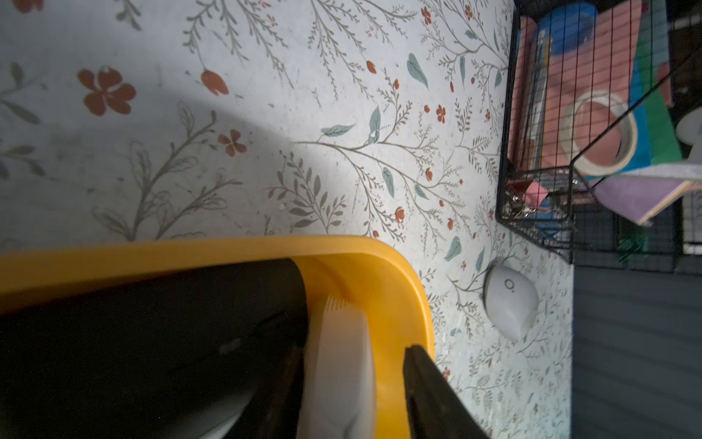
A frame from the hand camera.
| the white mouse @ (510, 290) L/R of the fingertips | right |
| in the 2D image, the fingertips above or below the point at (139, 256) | below |
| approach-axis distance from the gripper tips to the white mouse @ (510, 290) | 15 cm |
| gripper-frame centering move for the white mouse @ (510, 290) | right 18 cm, down 11 cm |
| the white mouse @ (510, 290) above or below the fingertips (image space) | above |
